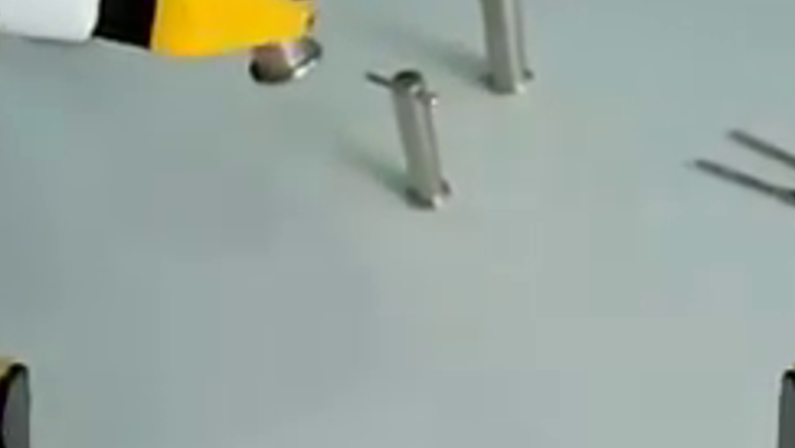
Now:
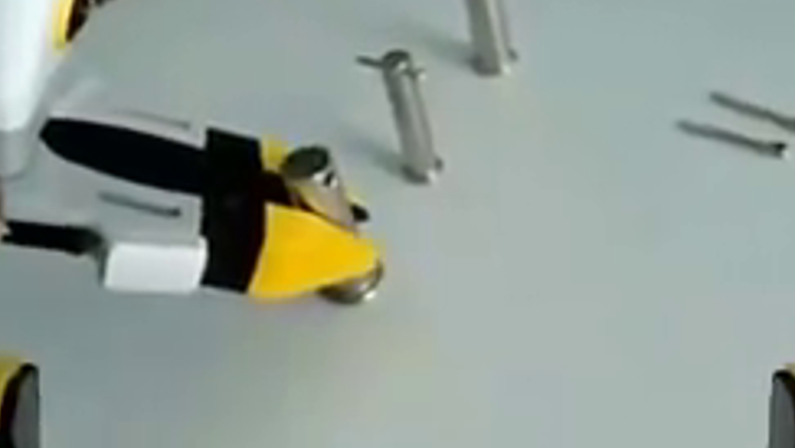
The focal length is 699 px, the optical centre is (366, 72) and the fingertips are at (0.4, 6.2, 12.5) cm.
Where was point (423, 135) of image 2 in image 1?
[431, 159]
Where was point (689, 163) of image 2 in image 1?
[705, 204]
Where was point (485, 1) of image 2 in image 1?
[503, 17]
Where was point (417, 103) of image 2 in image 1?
[427, 127]
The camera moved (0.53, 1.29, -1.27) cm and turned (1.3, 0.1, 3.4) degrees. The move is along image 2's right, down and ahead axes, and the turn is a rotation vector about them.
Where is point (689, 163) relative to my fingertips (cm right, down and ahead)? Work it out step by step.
Same point in image 1: (705, 204)
Lens distortion: large, but it has little effect on this depth
With the camera's turn undone = (705, 204) rotated by (-1.3, -0.1, -3.4) degrees = (713, 200)
Parallax in y = 200 - 163 = 37 px
Pixels from centre = 200 - 72 = 128 px
Depth = (focal length × move down - pixels from centre × move ahead) / parallax = (699 × 1.29 - 128 × (-1.27)) / 37 = (901.71 - (-162.56)) / 37 = 1064.27 / 37 = 28.8 cm
Right of the camera ≈ 14.5 cm
Down from the camera ≈ 4.1 cm
From the fingertips = (right, down, depth) - fingertips = (14.5, 4.1, 28.8) - (0.4, 6.2, 12.5) = (14.1, -2.1, 16.3) cm
Between the fingers? no
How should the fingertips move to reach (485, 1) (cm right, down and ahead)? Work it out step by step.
Same point in image 1: (503, 17)
Lens distortion: small
With the camera's turn undone = (503, 17) rotated by (-1.3, -0.1, -3.4) degrees = (498, 25)
Parallax in y = 25 - 1 = 24 px
Pixels from centre = 25 - 72 = -47 px
Depth = (focal length × move down - pixels from centre × move ahead) / parallax = (699 × 1.29 - (-47) × (-1.27)) / 24 = (901.71 - 59.69) / 24 = 842.02 / 24 = 35.1 cm
Right of the camera = (x - centre x) × depth / focal length = (485 - 366) × 35.1 / 699 = 6.0 cm
Down from the camera = (y - centre y) × depth / focal length = (1 - 72) × 35.1 / 699 = -3.6 cm
From the fingertips = (right, down, depth) - fingertips = (6.0, -3.6, 35.1) - (0.4, 6.2, 12.5) = (5.6, -9.8, 22.6) cm
Between the fingers? no
